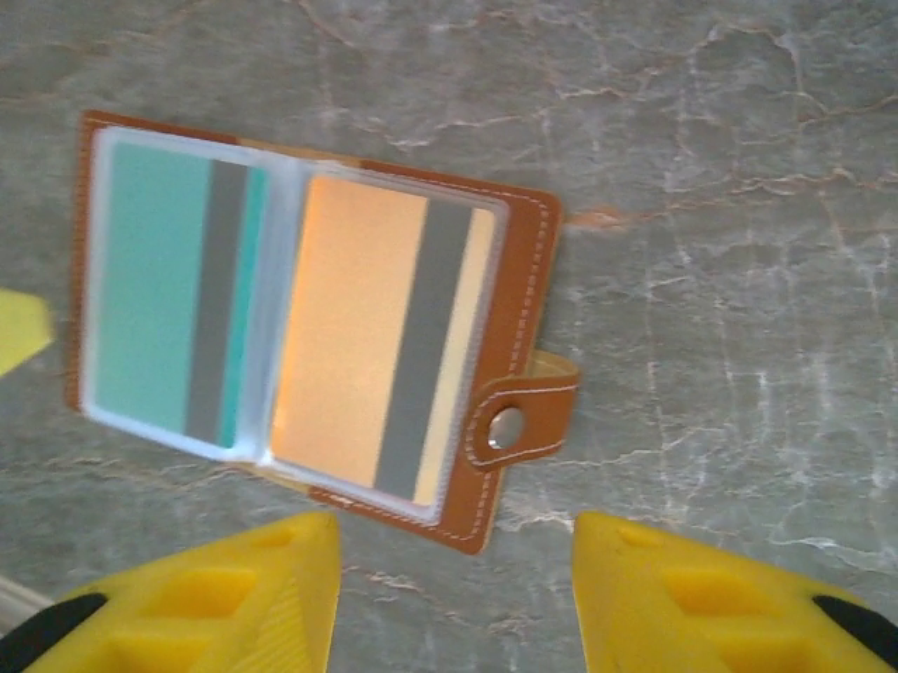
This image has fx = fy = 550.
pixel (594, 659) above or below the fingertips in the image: Below
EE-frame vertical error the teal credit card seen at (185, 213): Up: 3.3 cm
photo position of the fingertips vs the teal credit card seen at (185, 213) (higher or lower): Lower
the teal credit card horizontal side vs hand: Left
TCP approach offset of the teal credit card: 9.4 cm
